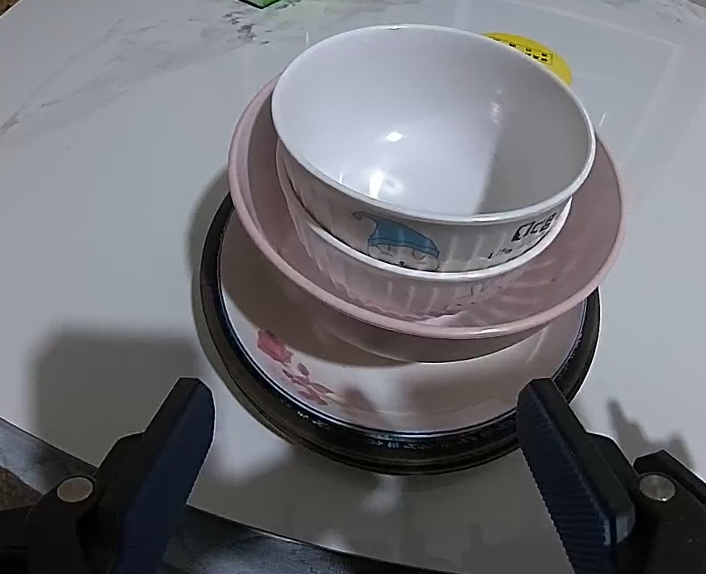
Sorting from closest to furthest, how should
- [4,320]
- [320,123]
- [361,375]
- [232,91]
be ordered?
[320,123] < [361,375] < [4,320] < [232,91]

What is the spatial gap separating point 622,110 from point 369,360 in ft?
1.018

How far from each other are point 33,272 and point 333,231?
0.217 m

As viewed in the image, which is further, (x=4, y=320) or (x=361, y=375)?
(x=4, y=320)

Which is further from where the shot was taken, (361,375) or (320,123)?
(361,375)

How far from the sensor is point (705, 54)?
0.439m

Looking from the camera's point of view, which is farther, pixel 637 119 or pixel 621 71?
pixel 621 71

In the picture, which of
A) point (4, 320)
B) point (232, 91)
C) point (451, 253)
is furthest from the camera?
point (232, 91)

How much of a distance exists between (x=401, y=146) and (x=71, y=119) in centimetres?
28.0

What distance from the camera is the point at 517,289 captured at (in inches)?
6.88

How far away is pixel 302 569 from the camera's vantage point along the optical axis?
0.216 m

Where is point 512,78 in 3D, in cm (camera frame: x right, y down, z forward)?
(6.7, -8.7, 19.3)

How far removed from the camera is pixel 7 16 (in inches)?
17.66

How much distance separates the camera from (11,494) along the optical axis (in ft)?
2.329

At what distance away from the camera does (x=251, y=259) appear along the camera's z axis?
0.229 metres

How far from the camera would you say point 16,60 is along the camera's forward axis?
0.391 meters

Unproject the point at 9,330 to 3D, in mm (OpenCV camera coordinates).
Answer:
(-198, 28, 245)

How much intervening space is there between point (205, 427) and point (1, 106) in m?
0.415

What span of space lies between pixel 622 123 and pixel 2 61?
0.587m

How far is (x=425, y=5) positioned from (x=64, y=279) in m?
0.396

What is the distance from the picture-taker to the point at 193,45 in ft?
1.274

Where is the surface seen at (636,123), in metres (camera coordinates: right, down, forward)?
(0.231, -0.130, 0.353)

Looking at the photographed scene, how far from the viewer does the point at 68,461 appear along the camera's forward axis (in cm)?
21.7
